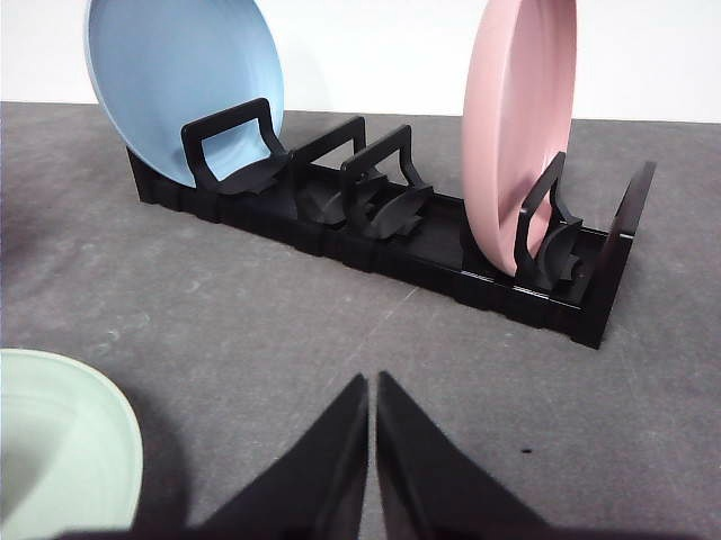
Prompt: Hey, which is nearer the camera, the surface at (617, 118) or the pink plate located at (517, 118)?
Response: pink plate located at (517, 118)

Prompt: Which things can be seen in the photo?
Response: Blue plate, pink plate, pale green dish, black rack, gripper fingers

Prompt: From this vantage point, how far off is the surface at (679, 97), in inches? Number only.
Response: 25.6

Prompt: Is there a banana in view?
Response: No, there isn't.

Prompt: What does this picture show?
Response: A blue plate and a pink plate stand in a black rack on a dark grey surface, with a pale green dish at the lower left and black gripper fingers at the bottom edge.

